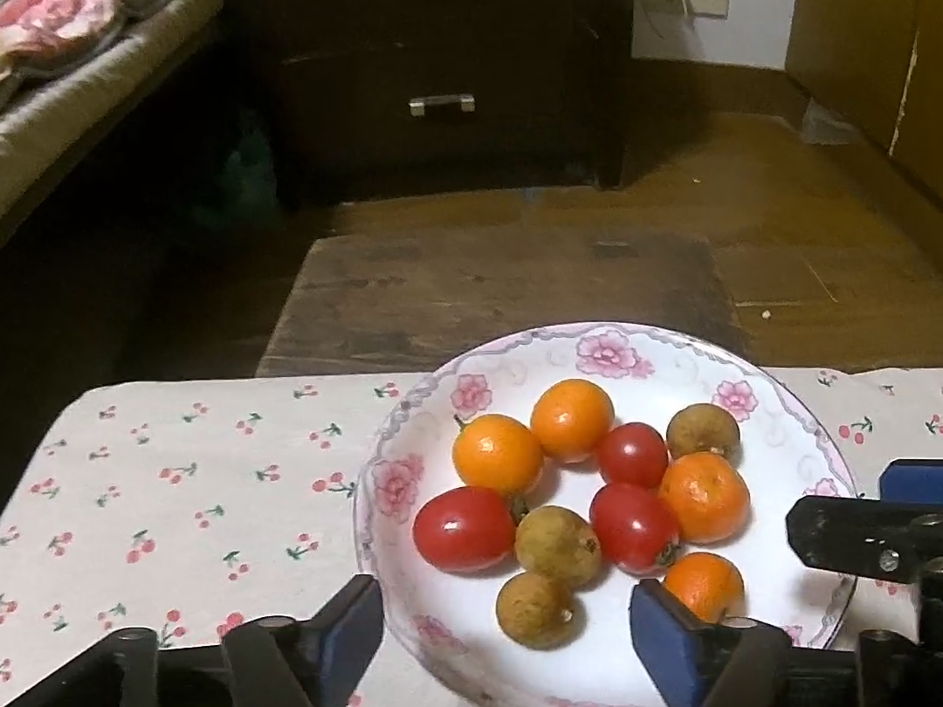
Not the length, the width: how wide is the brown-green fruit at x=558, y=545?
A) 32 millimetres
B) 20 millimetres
A
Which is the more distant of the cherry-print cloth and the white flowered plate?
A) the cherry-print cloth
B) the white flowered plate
A
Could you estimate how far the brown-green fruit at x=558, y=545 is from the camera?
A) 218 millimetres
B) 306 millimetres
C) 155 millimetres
A
